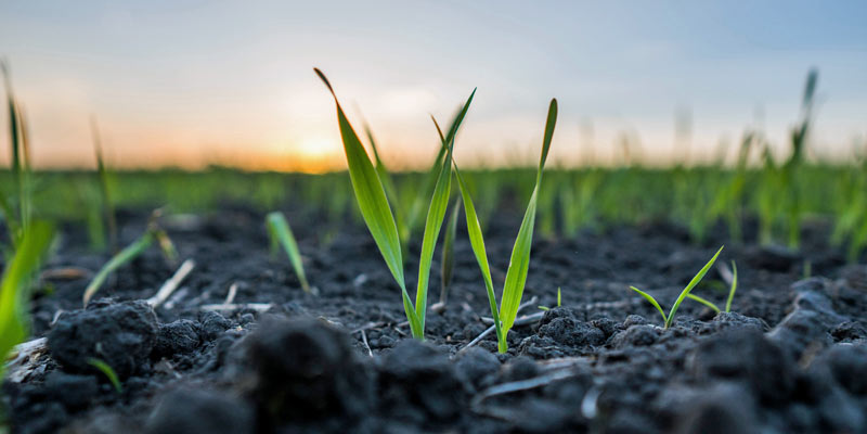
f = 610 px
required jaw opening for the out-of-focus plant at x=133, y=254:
0.3 inches
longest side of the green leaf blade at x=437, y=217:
3.6 inches
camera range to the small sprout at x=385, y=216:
8.8 inches
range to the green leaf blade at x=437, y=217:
9.0 inches
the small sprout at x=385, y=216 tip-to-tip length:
4.1 inches
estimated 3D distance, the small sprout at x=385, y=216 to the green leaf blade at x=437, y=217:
0.8 inches
